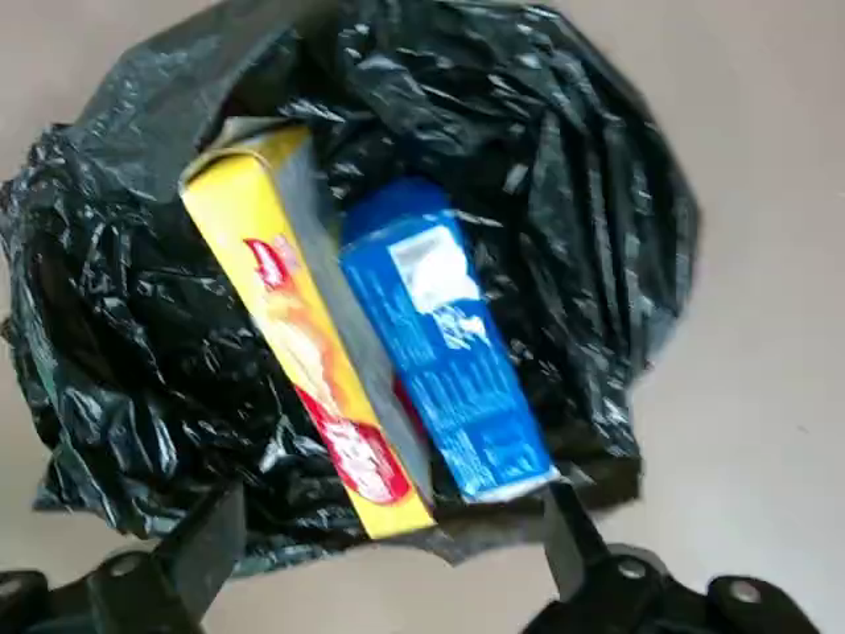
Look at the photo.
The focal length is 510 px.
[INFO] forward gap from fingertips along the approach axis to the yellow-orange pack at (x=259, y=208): 1.4 in.
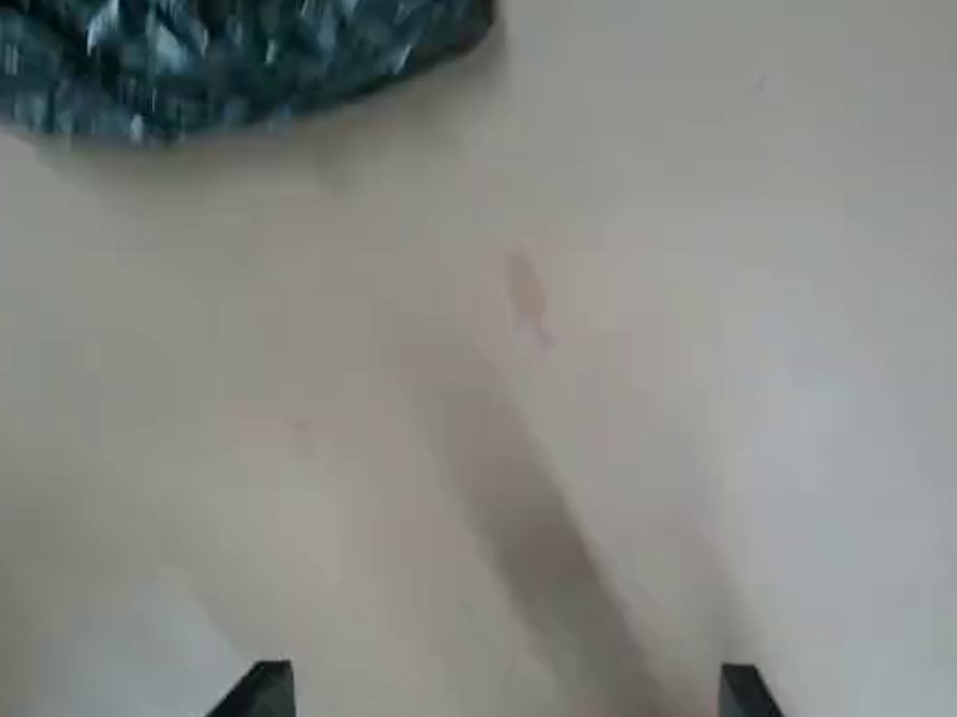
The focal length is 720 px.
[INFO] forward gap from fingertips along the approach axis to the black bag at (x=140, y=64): 11.4 in.
